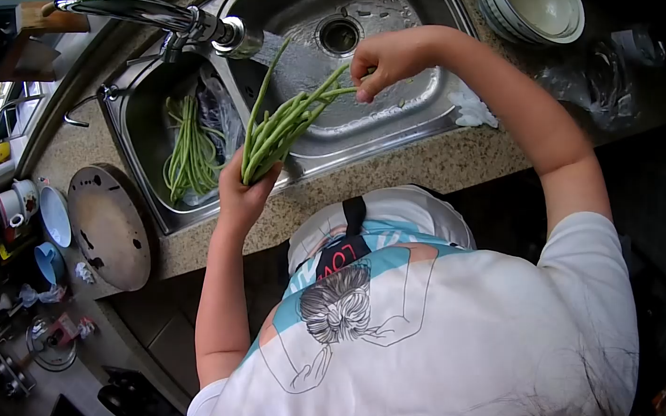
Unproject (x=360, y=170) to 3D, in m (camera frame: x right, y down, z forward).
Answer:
(0.047, -0.065, 0.498)

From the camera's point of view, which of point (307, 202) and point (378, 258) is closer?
point (378, 258)

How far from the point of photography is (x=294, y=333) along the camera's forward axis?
0.21m

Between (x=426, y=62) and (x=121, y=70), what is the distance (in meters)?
0.66

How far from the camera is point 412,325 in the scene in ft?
0.62

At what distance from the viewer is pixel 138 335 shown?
3.126 ft

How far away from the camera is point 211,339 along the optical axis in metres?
0.34

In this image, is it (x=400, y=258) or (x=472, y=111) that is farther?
(x=472, y=111)

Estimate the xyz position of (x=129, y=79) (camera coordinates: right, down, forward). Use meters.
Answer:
(-0.477, -0.323, 0.520)

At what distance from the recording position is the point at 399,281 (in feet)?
0.67

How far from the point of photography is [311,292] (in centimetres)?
23.9

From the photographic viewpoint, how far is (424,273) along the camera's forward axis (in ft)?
0.66

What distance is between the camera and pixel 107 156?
0.56 meters

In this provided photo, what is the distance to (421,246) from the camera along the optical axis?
0.765ft

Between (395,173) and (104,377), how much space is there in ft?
5.47

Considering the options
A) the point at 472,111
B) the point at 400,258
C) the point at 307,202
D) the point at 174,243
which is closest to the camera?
the point at 400,258

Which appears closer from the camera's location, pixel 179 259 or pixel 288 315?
pixel 288 315

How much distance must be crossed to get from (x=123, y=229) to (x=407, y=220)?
63.5cm

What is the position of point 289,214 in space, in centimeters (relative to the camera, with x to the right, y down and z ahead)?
(-8.1, 1.2, 54.6)

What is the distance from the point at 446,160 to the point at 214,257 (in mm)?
398

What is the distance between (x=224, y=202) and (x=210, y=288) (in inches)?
4.72

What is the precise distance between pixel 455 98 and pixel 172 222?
0.67m

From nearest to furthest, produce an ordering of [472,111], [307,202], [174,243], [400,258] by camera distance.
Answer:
[400,258] < [472,111] < [307,202] < [174,243]
